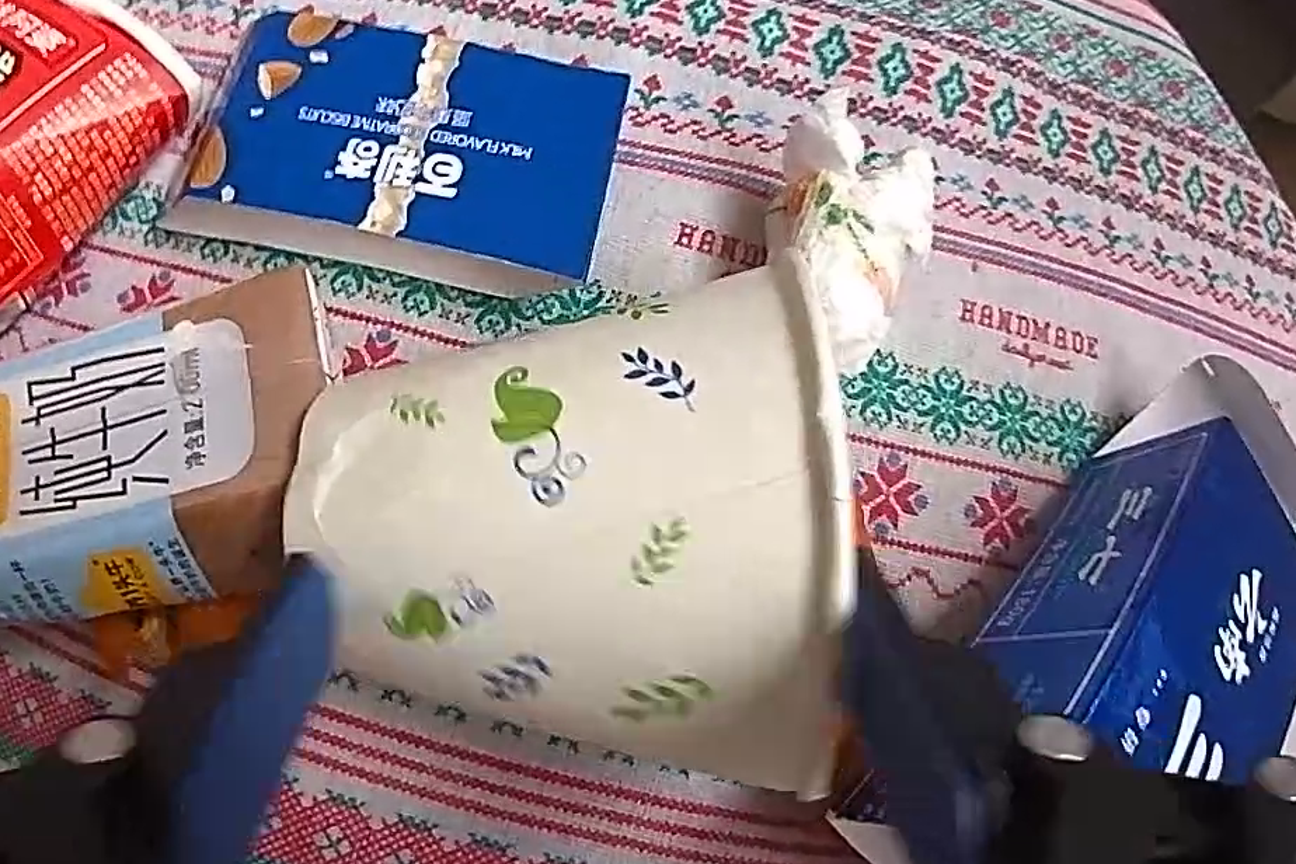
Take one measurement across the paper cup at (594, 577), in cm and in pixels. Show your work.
Real span ~ 6.5 cm
Opposite edges: (527, 337), (645, 756)
Span in pixels = sqrt((645 - 527)**2 + (756 - 337)**2) = 435 px
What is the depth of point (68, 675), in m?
0.15
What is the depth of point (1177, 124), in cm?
21.7
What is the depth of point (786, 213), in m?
0.18
